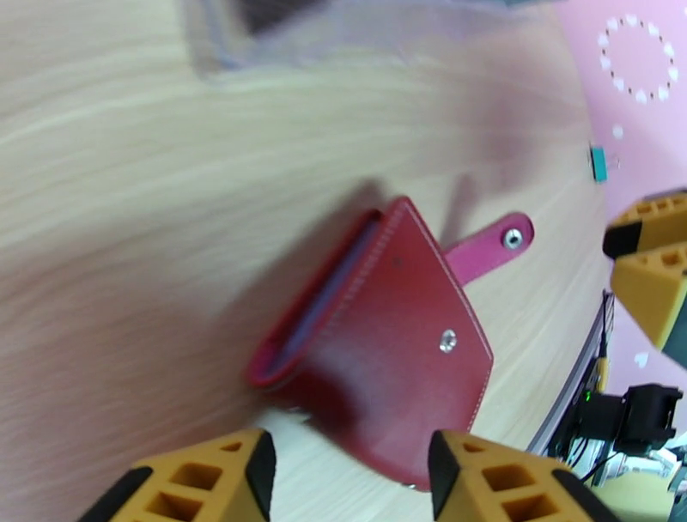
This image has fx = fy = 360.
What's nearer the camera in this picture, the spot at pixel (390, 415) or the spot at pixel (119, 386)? the spot at pixel (119, 386)
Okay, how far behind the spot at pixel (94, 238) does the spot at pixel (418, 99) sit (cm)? roughly 7.4 cm
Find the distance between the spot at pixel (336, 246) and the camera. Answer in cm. roughly 11.8 cm
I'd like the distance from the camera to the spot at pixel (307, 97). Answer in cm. roughly 10.9 cm
